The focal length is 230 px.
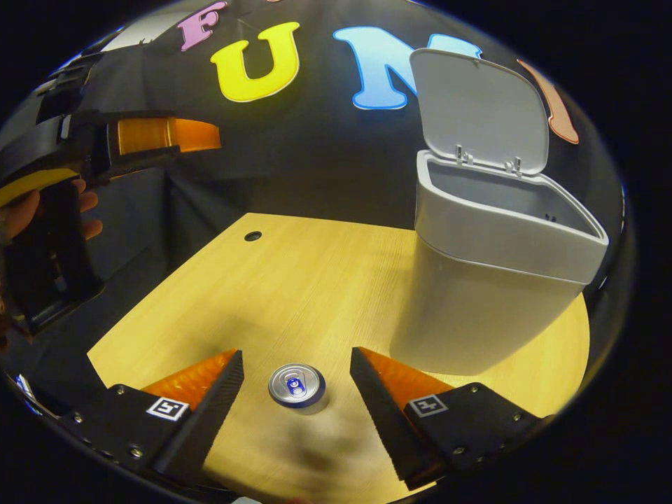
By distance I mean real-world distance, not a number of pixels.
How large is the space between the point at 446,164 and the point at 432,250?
0.601 ft

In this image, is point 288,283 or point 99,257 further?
point 99,257

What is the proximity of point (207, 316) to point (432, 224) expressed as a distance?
0.44 metres

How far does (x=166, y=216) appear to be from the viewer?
0.71m

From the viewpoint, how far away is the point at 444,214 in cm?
16.2

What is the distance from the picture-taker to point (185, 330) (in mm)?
363

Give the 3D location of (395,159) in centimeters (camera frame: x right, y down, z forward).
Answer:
(15.4, -25.4, 51.2)

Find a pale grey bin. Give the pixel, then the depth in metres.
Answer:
[475, 294], 0.188 metres

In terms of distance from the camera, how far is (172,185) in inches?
25.74

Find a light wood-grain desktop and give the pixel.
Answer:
(293, 280)

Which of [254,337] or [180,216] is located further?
[180,216]

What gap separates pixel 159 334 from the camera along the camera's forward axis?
0.35 meters

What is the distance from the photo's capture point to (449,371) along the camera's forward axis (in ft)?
0.94

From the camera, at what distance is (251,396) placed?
26.1 centimetres

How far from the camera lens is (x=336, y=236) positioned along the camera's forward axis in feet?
2.09

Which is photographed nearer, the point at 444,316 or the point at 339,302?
the point at 444,316

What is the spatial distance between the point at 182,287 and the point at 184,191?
0.45 meters

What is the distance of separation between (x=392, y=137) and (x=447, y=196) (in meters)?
0.41

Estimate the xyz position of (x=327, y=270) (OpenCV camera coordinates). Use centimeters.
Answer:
(-1.9, 4.6, 52.0)
